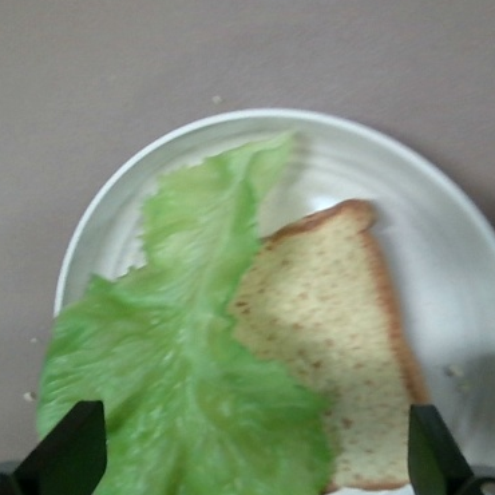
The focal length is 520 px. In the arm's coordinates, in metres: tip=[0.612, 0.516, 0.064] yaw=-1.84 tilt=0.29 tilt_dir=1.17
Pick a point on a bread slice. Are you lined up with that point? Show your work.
Bread slice: pixel (315, 307)
Spot straight below the gripper: (280, 394)
Offset right in the picture: about 0.006 m
Offset up in the picture: about 0.026 m
Picture right, in the arm's axes = (cos(yaw), sin(yaw)) = (cos(-1.84), sin(-1.84)) = (-0.266, -0.964)
Picture up, in the arm's axes = (-sin(yaw), cos(yaw)) = (0.964, -0.266)
Move = offset right * picture right + offset up * picture up = 0.006 * (-0.266, -0.964) + 0.026 * (0.964, -0.266) = (0.023, -0.013) m
Goal = tip + move = (0.612, 0.516) + (0.023, -0.013) = (0.635, 0.503) m
Distance to move = sqrt(0.023^2 + (-0.013)^2) = 0.026 m
Lined up (within 0.02 m)? 0.026 >= 0.02, so no
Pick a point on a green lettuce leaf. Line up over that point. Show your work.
Green lettuce leaf: pixel (220, 450)
Spot straight below the gripper: (280, 394)
Offset right in the picture: about -0.018 m
Offset up in the picture: about -0.016 m
Picture right, in the arm's axes = (cos(yaw), sin(yaw)) = (cos(-1.84), sin(-1.84)) = (-0.266, -0.964)
Picture up, in the arm's axes = (-sin(yaw), cos(yaw)) = (0.964, -0.266)
Move = offset right * picture right + offset up * picture up = -0.018 * (-0.266, -0.964) + (-0.016) * (0.964, -0.266) = (-0.011, 0.022) m
Goal = tip + move = (0.612, 0.516) + (-0.011, 0.022) = (0.601, 0.538) m
Distance to move = sqrt((-0.011)^2 + 0.022^2) = 0.025 m
Lined up before moving (within 0.02 m)? 0.025 >= 0.02, so no
